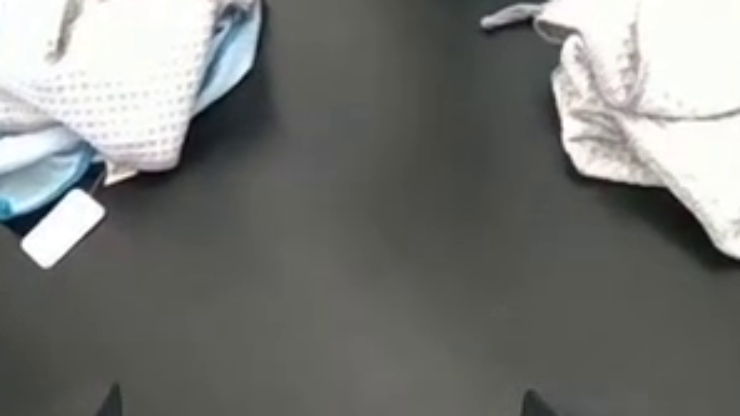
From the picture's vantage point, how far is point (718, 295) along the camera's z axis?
0.360m

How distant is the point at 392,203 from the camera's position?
1.407 feet

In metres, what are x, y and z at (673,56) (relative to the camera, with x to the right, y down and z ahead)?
(0.130, -0.065, 0.381)

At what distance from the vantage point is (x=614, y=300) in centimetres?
36.8

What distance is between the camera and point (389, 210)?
427 millimetres

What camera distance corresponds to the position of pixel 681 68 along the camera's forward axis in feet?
1.237

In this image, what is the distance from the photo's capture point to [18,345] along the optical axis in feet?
1.399

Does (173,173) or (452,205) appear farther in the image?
(173,173)

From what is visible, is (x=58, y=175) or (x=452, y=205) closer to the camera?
(x=452, y=205)

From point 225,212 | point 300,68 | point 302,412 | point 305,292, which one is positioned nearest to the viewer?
point 302,412

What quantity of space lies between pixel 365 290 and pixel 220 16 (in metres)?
0.213

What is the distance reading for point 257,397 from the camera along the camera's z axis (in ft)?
1.229

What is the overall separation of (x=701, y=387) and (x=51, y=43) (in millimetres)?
381

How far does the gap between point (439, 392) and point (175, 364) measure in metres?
0.135

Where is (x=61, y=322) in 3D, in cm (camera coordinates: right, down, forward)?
(-17.4, 6.4, 43.0)

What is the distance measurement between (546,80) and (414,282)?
0.461 ft

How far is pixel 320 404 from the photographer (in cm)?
36.5

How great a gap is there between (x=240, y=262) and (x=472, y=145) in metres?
0.137

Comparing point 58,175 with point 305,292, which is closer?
point 305,292

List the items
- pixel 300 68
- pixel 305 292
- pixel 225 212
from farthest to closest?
1. pixel 300 68
2. pixel 225 212
3. pixel 305 292

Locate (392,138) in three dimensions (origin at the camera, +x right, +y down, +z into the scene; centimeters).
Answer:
(1.0, -3.8, 45.8)

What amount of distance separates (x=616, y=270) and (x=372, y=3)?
0.248m

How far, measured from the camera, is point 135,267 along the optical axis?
44.2 centimetres
